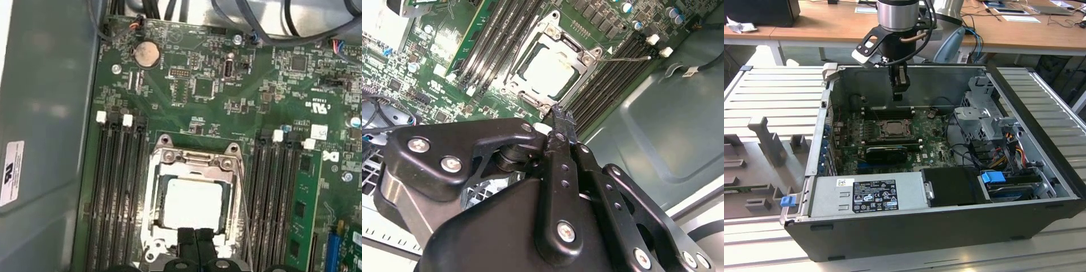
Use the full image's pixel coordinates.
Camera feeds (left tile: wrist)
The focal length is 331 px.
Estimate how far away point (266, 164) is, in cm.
26.0
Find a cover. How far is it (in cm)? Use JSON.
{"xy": [194, 158], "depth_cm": 25.8}
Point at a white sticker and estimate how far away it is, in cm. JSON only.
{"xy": [13, 174], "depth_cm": 15.9}
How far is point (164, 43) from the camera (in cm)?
26.8
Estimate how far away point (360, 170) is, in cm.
26.2
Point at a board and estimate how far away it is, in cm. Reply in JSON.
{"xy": [270, 90], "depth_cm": 26.5}
